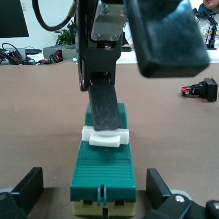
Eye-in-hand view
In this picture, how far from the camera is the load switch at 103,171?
12.5cm
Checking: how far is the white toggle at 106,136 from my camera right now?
14.5cm
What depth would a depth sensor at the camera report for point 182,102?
32.8cm
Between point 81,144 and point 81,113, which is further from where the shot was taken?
point 81,113
